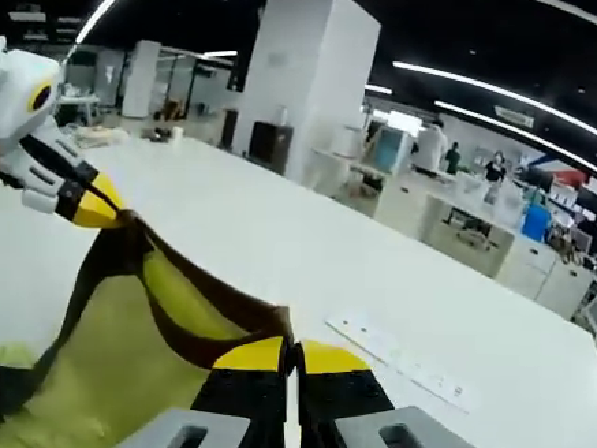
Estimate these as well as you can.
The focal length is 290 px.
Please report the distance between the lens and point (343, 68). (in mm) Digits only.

2845

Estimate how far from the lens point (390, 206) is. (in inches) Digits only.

91.0

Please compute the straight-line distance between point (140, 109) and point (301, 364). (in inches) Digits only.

287.2

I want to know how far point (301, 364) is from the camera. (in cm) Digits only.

9.4

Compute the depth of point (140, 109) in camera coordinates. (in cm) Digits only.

572.9

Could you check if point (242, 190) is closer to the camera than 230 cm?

Yes.

